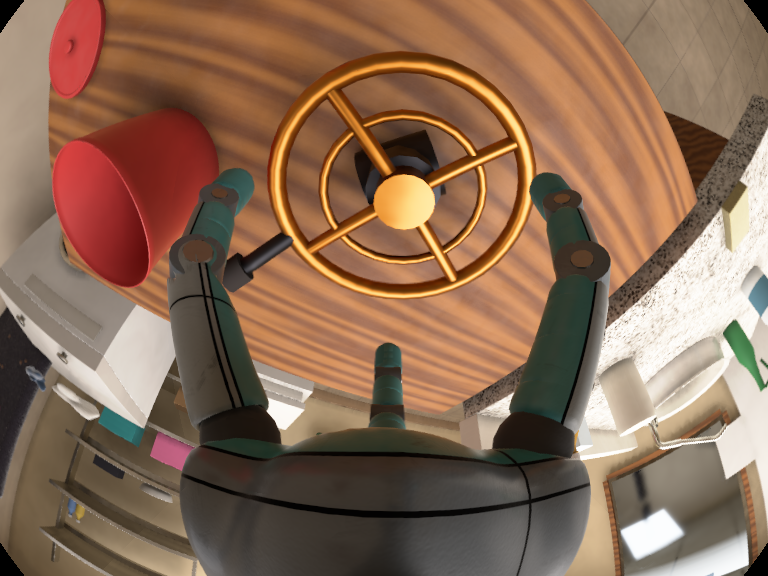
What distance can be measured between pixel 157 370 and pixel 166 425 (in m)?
0.83

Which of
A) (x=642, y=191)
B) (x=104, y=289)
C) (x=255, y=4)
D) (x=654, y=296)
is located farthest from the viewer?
(x=104, y=289)

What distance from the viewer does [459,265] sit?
321 millimetres

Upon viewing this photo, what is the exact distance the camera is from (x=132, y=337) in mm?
679

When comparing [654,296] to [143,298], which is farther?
[143,298]

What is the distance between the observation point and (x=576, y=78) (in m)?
0.16

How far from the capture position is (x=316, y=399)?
2207 millimetres

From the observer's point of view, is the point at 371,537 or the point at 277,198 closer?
the point at 371,537

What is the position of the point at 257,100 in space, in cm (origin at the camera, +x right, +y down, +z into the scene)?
(-11.7, -17.3, 19.7)

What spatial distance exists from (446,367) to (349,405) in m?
2.08

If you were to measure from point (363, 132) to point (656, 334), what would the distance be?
0.67 metres

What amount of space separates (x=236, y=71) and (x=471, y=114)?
0.22 metres

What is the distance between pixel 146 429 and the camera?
1.14m

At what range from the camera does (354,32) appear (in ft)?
0.52

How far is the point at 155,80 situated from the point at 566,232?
1.211 feet

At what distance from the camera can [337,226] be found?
220 millimetres

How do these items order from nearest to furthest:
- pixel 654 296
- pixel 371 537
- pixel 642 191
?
1. pixel 371 537
2. pixel 642 191
3. pixel 654 296

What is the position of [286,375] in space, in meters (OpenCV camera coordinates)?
(-0.384, 0.345, 1.013)

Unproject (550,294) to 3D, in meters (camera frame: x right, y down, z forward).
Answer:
(0.046, 0.002, 0.067)

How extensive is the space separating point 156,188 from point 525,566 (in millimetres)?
258

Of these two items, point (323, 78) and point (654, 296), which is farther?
point (654, 296)

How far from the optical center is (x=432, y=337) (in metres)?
0.41

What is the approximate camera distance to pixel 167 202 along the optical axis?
0.547 feet
